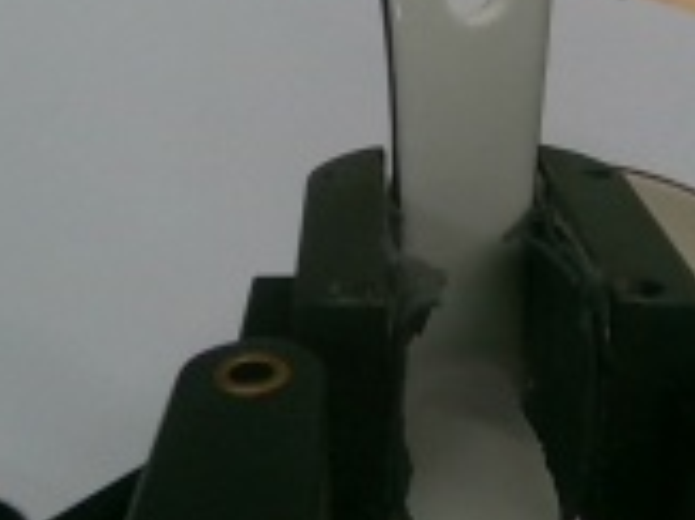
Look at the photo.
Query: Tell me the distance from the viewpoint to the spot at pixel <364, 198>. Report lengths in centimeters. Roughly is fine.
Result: 9 centimeters.
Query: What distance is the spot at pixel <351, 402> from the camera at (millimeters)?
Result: 79 millimeters.
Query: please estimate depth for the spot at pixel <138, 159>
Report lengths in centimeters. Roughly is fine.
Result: 28 centimeters, roughly.
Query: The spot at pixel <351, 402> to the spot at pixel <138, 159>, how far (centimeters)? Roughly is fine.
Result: I'd say 22 centimeters.
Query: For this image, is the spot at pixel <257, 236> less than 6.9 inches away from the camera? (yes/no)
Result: No
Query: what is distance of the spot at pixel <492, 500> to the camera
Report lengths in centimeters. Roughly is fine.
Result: Around 10 centimeters.
